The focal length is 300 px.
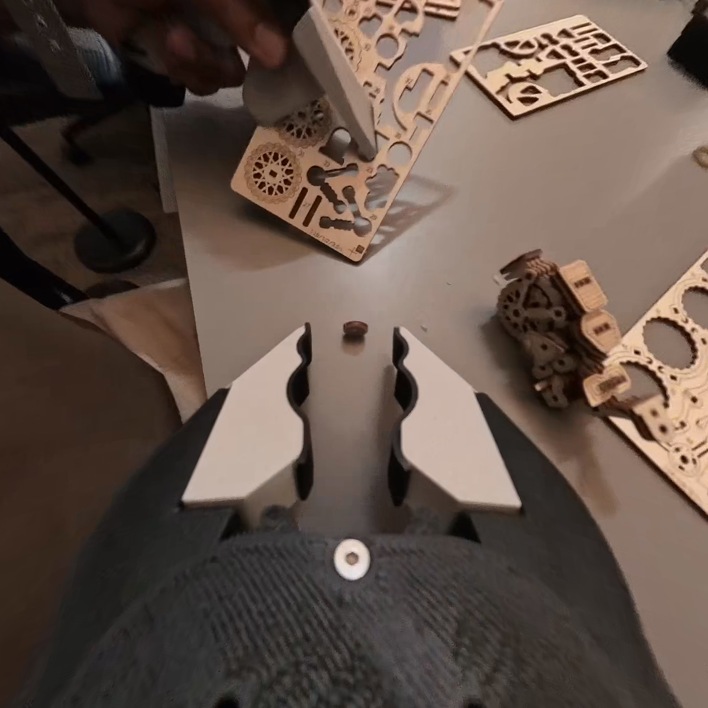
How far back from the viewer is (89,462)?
0.137m

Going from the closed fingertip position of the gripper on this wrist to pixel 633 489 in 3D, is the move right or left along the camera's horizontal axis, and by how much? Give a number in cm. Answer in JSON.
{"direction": "right", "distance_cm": 14.2}

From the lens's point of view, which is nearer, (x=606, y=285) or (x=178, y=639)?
(x=178, y=639)

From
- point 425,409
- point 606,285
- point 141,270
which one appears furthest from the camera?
point 141,270

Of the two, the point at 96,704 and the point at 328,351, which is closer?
the point at 96,704

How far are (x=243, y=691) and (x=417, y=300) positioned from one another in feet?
0.557

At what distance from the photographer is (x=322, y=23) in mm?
137

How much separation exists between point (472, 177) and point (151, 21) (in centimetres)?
20.6

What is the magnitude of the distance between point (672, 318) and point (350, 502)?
0.222 m

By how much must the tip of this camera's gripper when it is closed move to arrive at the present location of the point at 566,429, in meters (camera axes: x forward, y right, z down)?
(0.007, 0.114, 0.055)

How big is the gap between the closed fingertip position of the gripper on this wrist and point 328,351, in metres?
0.023

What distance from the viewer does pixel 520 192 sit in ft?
0.706

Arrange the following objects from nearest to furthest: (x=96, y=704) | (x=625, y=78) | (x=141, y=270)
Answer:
(x=96, y=704) → (x=625, y=78) → (x=141, y=270)

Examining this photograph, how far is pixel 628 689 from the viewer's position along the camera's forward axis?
3.8 centimetres

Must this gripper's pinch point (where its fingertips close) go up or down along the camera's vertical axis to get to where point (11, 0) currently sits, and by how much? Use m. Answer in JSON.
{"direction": "up", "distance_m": 0.165}

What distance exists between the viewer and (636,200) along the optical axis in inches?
8.64

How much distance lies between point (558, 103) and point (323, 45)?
8.94 inches

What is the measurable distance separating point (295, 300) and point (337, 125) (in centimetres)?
10.4

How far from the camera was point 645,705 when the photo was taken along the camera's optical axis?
0.039 meters

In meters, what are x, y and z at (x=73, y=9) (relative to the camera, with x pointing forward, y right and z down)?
(0.152, -0.143, -0.176)

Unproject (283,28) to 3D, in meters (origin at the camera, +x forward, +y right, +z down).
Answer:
(0.143, -0.034, -0.157)

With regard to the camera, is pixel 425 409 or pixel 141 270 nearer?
pixel 425 409

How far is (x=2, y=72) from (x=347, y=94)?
17.8cm

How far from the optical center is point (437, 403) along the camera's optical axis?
0.088 meters

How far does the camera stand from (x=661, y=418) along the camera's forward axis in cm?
12.5

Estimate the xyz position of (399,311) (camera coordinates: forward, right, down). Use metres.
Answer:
(0.177, 0.027, -0.025)

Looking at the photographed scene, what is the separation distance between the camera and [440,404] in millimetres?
87
